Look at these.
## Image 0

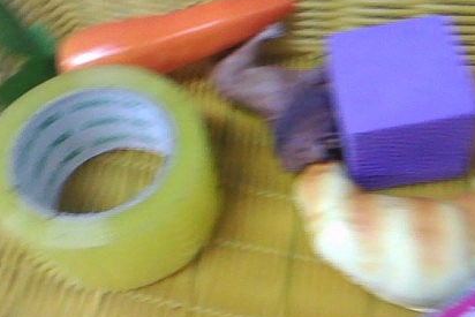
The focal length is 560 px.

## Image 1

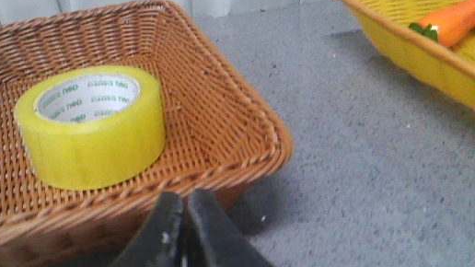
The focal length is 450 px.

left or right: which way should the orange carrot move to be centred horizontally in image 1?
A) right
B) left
B)
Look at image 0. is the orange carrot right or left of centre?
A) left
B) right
A)
